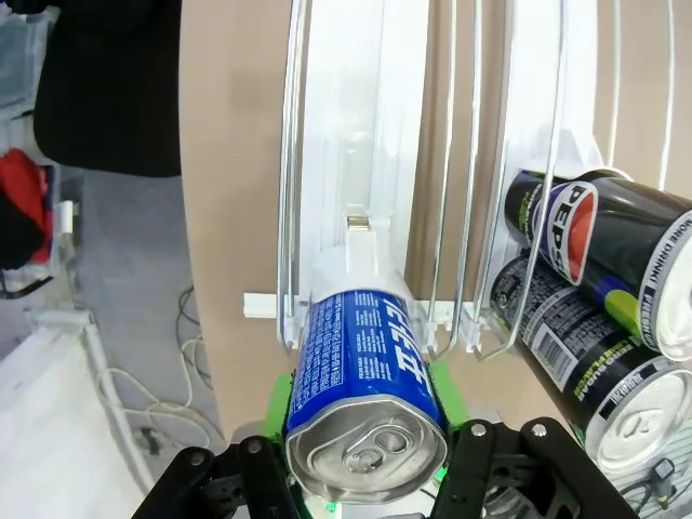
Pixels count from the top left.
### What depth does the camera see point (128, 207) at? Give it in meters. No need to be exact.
1.11 meters.

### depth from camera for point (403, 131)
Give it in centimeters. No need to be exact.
21 centimeters.

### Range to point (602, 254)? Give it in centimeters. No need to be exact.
13 centimeters.

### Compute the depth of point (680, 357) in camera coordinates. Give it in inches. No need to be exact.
4 inches.

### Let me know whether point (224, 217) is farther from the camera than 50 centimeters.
No.

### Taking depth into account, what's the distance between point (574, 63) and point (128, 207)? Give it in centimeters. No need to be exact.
127 centimeters.

